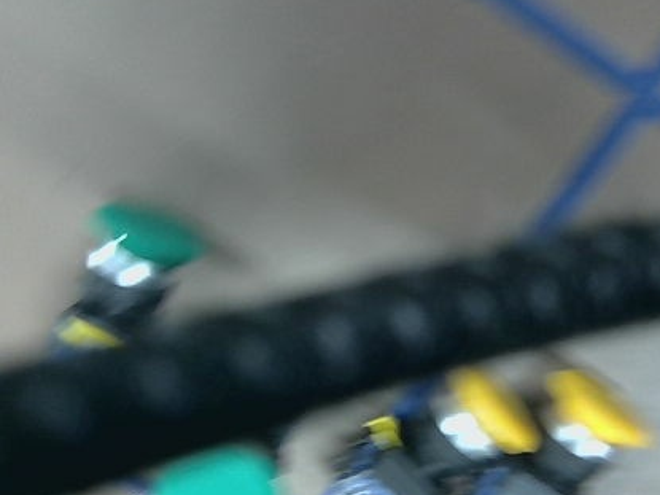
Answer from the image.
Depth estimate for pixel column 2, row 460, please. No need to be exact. About 18 cm.
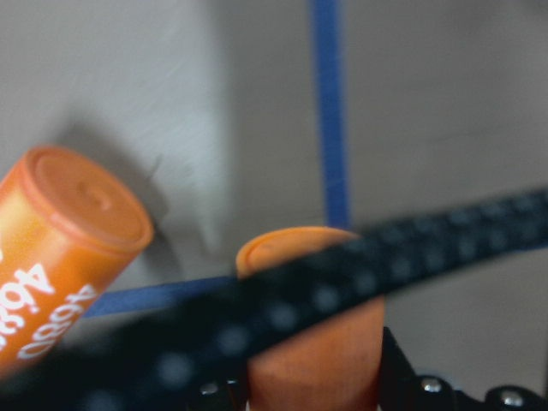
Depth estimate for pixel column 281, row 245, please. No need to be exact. About 14 cm.
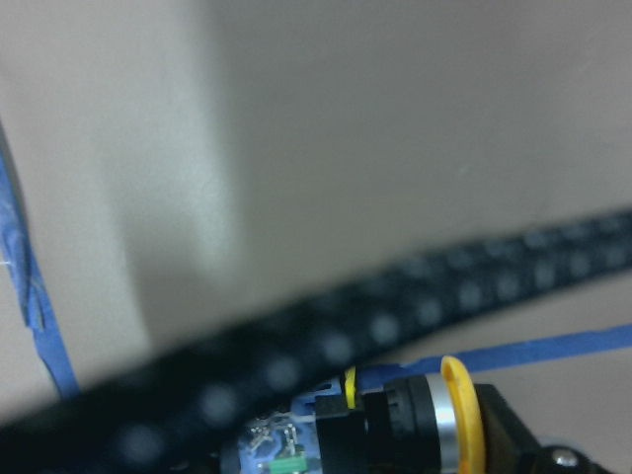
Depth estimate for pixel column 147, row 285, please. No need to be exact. About 16 cm.
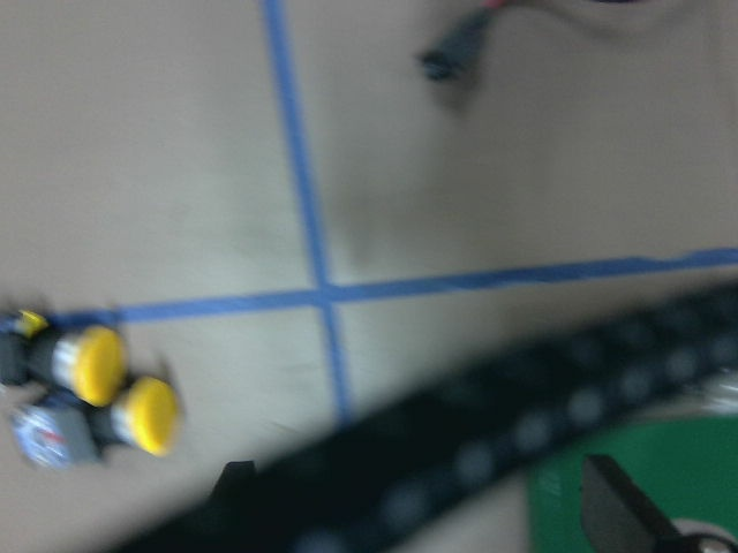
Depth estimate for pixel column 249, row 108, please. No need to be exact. About 27 cm.
